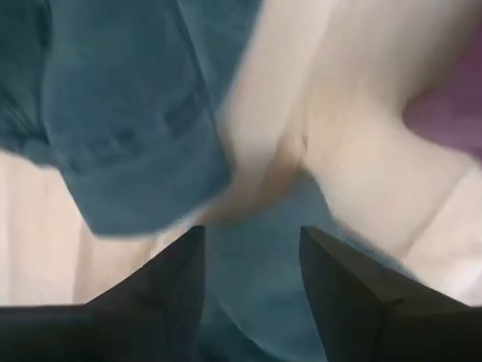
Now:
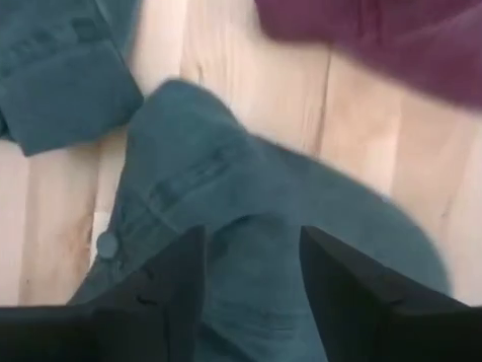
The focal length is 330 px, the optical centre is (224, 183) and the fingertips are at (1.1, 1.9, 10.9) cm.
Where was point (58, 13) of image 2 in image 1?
[151, 100]
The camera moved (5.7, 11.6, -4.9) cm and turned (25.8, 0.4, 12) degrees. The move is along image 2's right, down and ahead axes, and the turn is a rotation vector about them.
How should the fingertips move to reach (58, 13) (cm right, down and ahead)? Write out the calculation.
Same point in image 1: (151, 100)
Lens distortion: small
Without the rotation = (151, 100) rotated by (-25.8, -0.4, -12) degrees = (149, 268)
Parallax in y = 268 − 13 = 255 px
Pixels from centre = 268 − 183 = 85 px
Depth = (focal length × move down − pixels from centre × move ahead) / parallax = (330 × 11.6 − 85 × (-4.9)) / 255 = (3828 − (-416.5)) / 255 = 4244.5 / 255 = 16.6 cm
Right of the camera = (x − centre x) × depth / focal length = (58 − 224) × 16.6 / 330 = -8.4 cm
Down from the camera = (y − centre y) × depth / focal length = (13 − 183) × 16.6 / 330 = -8.6 cm
From the fingertips = (right, down, depth) − fingertips = (-8.4, -8.6, 16.6) − (1.1, 1.9, 10.9) = (-9.5, -10.5, 5.7) cm
Would the fingertips close on that exact spot? no
